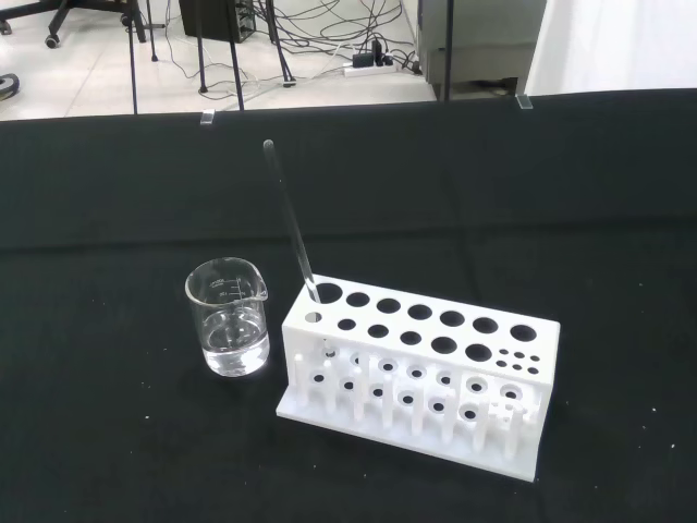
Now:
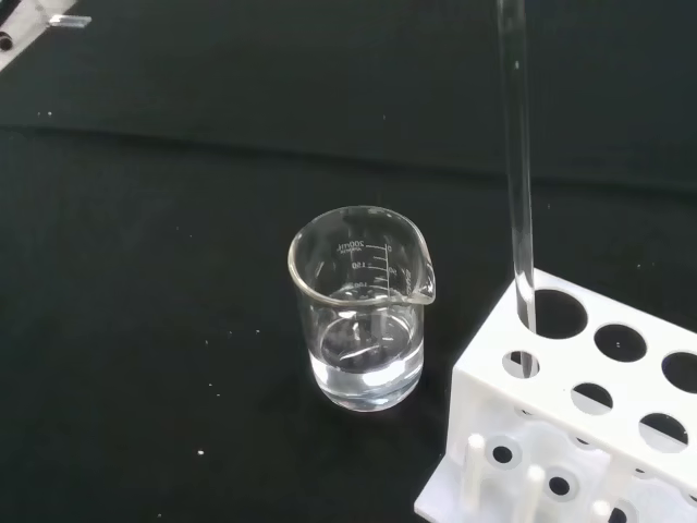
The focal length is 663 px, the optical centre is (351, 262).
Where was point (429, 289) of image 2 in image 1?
[264, 293]
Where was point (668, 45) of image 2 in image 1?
[388, 146]
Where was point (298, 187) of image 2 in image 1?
[172, 263]
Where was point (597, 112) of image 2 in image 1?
[351, 192]
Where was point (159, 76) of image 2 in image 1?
[50, 206]
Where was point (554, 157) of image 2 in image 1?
[329, 222]
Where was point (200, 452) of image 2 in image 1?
[147, 417]
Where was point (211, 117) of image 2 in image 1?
[98, 228]
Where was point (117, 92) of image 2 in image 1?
[20, 221]
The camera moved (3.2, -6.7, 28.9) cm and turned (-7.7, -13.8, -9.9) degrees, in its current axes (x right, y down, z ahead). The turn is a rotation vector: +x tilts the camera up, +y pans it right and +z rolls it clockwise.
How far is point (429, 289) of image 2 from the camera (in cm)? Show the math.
In image 1: (264, 293)
Lens distortion: small
With the camera's turn undone = (264, 293) rotated by (7.7, 13.8, 9.9) degrees = (428, 202)
Disparity in y = 202 - 289 = -87 px
Pixels from centre = 202 - 262 = -60 px
Depth = (focal length * move down - pixels from centre * move ahead) / disparity = (663 * (-6.7) - (-60) * 28.9) / (-87) = (-4442.1 - (-1734)) / (-87) = -2708.1 / (-87) = 31.1 cm
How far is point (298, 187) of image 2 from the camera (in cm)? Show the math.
In image 1: (172, 263)
Lens distortion: small
With the camera's turn undone = (172, 263) rotated by (7.7, 13.8, 9.9) degrees = (344, 158)
Disparity in x = 344 - 298 = 46 px
Pixels from centre = 344 - 351 = -7 px
Depth = (focal length * move right - pixels from centre * move ahead) / disparity = (663 * 3.2 - (-7) * 28.9) / 46 = (2121.6 - (-202.3)) / 46 = 2323.9 / 46 = 50.5 cm
